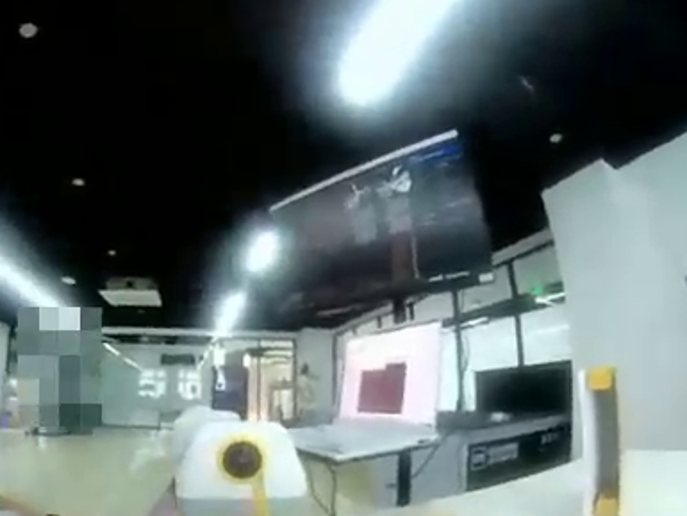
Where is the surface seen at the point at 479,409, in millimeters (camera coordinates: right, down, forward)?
(1547, 1541, 3716)

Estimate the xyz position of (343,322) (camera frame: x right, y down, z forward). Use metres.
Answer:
(0.003, 0.921, 5.392)

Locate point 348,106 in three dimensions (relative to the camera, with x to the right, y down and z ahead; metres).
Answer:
(0.074, -0.992, 2.324)

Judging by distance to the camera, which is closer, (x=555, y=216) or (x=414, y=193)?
(x=414, y=193)

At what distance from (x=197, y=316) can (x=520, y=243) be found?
168.21 inches

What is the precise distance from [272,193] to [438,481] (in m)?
2.516

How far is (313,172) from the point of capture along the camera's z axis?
9.664ft

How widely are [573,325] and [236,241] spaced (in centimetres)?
324.3

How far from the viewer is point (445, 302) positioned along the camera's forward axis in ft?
16.719

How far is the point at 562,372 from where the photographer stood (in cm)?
272.8

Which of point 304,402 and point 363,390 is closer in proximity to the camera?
point 363,390

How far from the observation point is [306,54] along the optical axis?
74.79 inches

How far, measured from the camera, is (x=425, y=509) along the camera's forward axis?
0.560m

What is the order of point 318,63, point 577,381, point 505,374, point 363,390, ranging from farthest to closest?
point 505,374 → point 577,381 → point 318,63 → point 363,390

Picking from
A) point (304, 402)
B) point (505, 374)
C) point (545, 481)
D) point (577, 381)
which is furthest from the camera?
point (304, 402)

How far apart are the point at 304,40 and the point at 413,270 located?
1608mm

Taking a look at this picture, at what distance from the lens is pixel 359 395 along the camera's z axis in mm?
897

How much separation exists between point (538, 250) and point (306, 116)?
2.821 metres

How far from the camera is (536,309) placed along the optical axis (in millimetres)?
3694

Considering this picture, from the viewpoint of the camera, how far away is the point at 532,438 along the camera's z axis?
2.230 meters

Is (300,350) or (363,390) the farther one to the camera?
(300,350)

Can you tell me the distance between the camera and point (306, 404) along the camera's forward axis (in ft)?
15.561

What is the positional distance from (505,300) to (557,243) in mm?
1434
